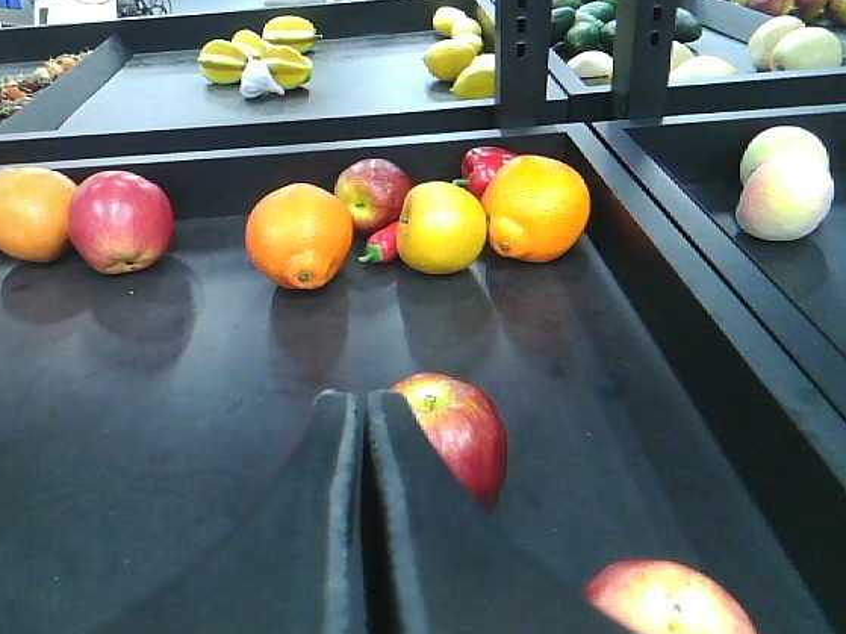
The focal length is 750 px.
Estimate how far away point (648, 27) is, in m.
0.765
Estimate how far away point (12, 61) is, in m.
1.469
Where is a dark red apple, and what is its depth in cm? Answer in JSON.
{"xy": [462, 424], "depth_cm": 39.0}
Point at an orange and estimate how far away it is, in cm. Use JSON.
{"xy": [297, 227], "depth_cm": 63.9}
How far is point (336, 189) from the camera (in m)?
0.746
